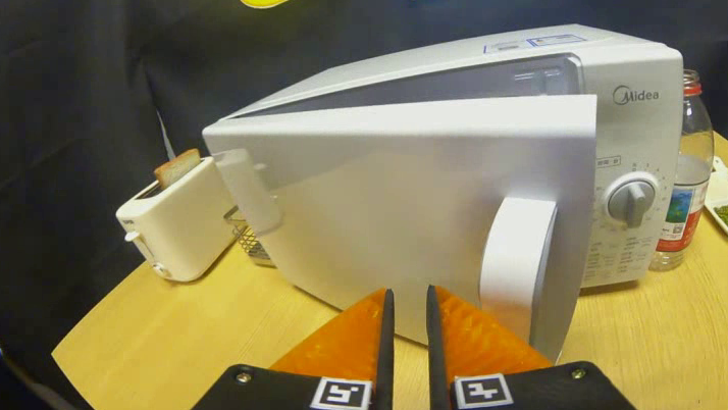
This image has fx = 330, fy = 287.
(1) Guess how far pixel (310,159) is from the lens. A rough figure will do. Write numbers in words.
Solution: eighteen centimetres
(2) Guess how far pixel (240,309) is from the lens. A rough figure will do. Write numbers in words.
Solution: forty centimetres
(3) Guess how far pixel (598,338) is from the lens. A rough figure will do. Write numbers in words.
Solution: twenty-one centimetres
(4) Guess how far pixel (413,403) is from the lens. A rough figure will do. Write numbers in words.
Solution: twenty-three centimetres
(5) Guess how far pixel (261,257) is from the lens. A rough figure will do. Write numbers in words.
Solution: forty-seven centimetres
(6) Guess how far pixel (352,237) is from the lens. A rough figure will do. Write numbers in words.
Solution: twenty centimetres
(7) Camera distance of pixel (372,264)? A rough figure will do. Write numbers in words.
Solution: twenty-one centimetres
